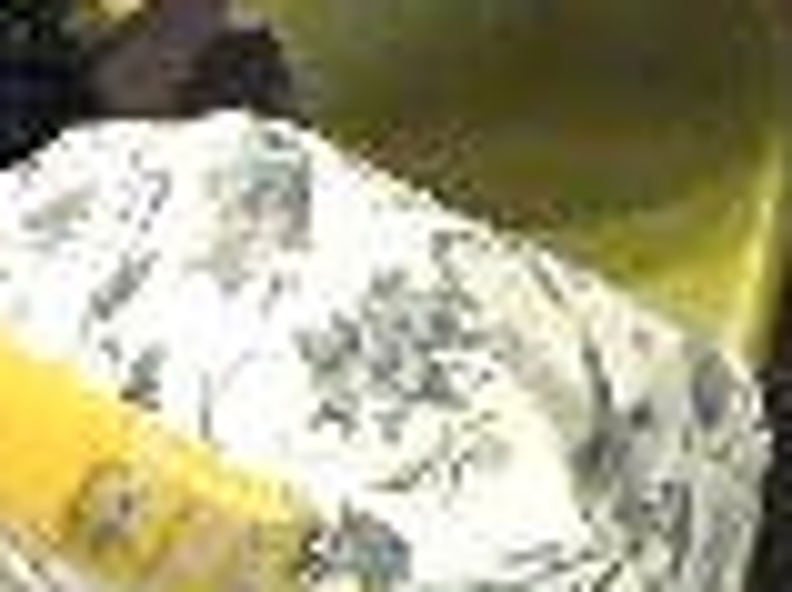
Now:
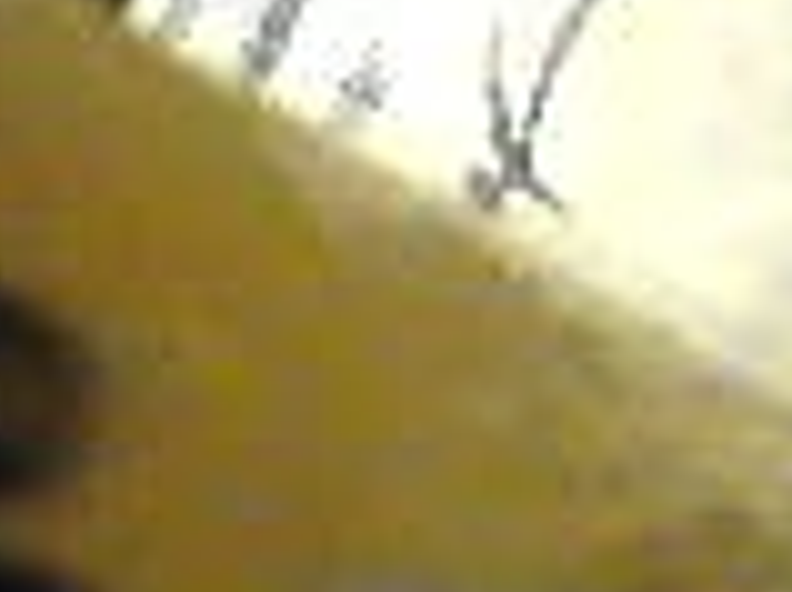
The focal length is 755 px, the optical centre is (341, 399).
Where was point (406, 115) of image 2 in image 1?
[171, 376]
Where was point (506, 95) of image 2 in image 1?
[206, 386]
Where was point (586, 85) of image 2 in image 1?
[229, 394]
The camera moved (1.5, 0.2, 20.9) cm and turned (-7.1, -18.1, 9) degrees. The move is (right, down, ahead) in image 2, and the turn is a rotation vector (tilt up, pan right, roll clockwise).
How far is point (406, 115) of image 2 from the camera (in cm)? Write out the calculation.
In image 1: (171, 376)
Lens distortion: too large to triangulate
Estimated depth ≈ 13.1 cm
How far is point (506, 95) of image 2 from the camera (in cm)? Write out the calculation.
In image 1: (206, 386)
Lens distortion: too large to triangulate
Estimated depth ≈ 11.0 cm
